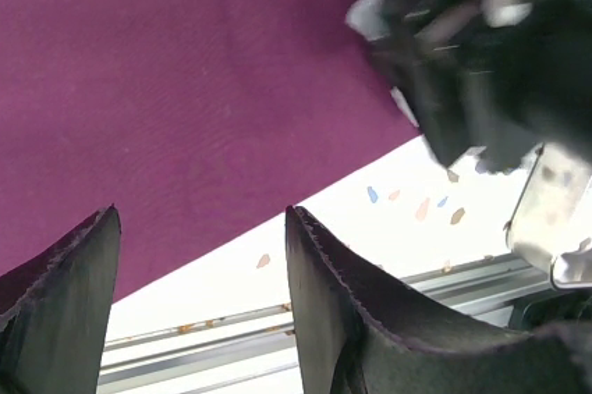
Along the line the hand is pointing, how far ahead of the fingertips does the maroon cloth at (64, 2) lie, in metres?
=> 0.111 m
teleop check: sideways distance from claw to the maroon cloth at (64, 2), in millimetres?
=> 62 mm left
